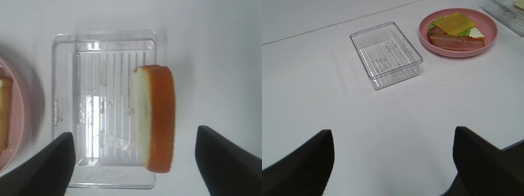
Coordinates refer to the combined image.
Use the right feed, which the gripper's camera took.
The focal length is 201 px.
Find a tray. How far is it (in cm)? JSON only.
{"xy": [386, 60], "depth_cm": 54.2}
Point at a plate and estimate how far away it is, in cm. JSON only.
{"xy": [491, 24], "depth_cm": 56.0}
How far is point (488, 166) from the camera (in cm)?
8.3
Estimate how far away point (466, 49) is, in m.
0.513
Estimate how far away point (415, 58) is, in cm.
50.3
